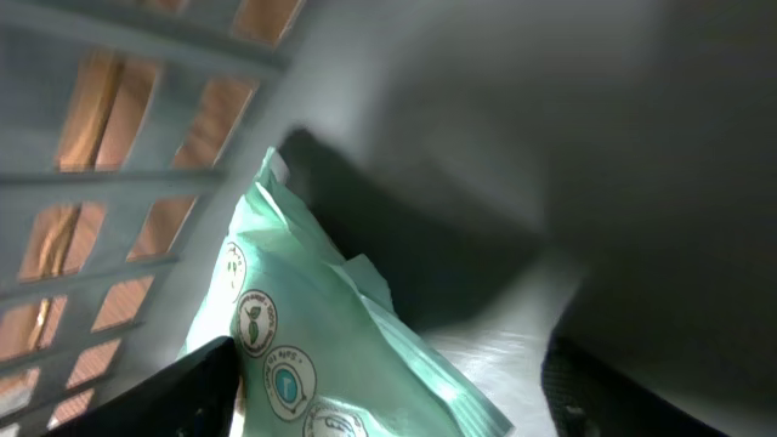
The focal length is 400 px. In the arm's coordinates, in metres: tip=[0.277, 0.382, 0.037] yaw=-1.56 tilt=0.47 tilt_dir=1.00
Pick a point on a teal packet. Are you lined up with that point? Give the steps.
Teal packet: at (346, 378)
Spot straight below the gripper: (386, 359)
Gap right in the image ≈ -0.001 m
Gap up in the image ≈ 0.005 m, ignoring height (the point only appears below the landing spot because of the viewpoint)
Image right, in the arm's axes = (cos(yaw), sin(yaw)) = (cos(-1.56), sin(-1.56)) = (0.011, -1.000)
Image up, in the arm's axes = (-sin(yaw), cos(yaw)) = (1.000, 0.011)
Move = gap right · image right + gap up · image up = -0.001 · (0.011, -1.000) + 0.005 · (1.000, 0.011) = (0.005, 0.001) m
Goal = tip + move = (0.277, 0.382) + (0.005, 0.001) = (0.282, 0.383) m
Length of the move = √(0.005² + 0.001²) = 0.005 m
Lined up (within 0.02 m)? 0.005 < 0.02, so yes
